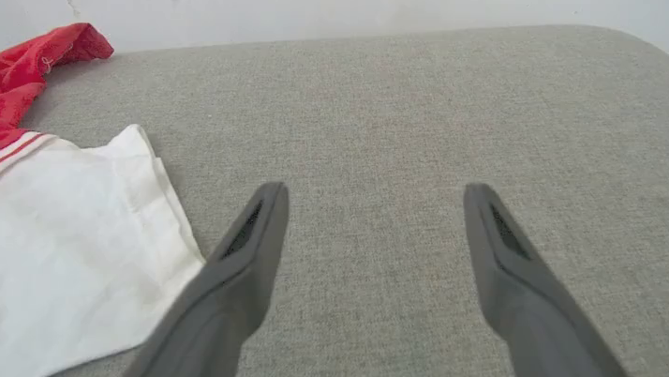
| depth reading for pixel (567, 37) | 0.39 m. |
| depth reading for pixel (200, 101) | 0.32 m. |
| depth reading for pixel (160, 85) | 0.34 m. |
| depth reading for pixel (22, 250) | 0.21 m. |
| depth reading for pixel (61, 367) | 0.18 m. |
